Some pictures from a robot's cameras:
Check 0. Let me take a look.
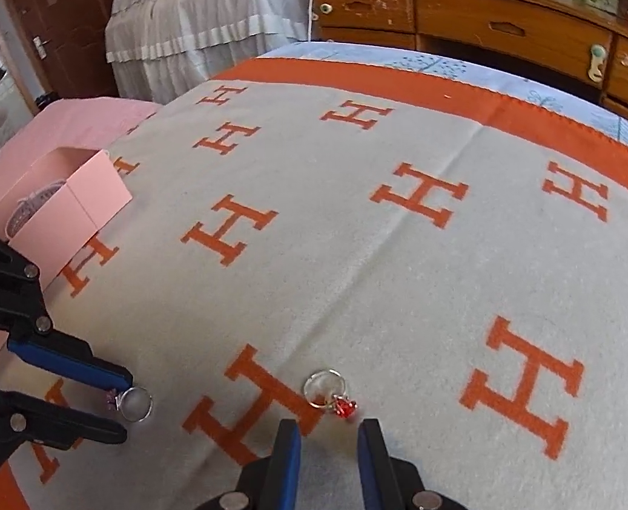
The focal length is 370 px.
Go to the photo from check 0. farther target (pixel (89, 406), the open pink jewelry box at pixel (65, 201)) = the open pink jewelry box at pixel (65, 201)
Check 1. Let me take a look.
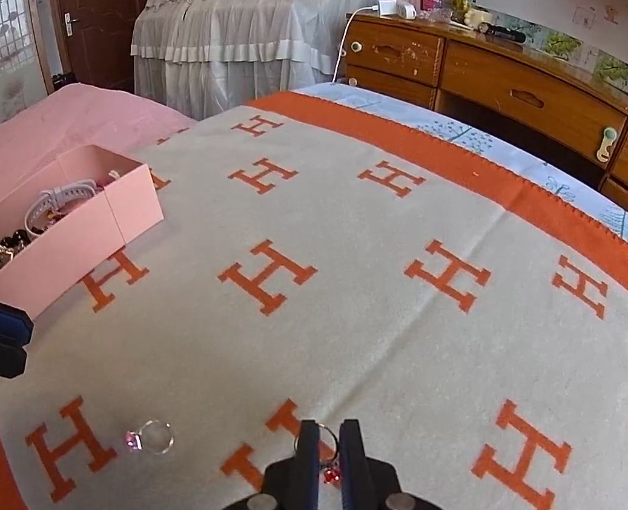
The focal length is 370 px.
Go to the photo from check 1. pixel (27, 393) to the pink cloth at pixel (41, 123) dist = 1.316 m
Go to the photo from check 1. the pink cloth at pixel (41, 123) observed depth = 1.016 m
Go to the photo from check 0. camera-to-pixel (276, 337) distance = 0.154 m
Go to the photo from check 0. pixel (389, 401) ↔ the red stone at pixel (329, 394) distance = 0.023 m
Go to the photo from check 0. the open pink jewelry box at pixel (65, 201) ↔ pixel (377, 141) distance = 0.218 m
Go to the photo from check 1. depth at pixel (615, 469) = 0.119 m
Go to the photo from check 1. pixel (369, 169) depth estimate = 0.313 m
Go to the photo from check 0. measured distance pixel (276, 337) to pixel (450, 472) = 0.089 m
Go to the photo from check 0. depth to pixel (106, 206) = 0.244 m
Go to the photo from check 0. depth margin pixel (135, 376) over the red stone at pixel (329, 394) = 0.020 m
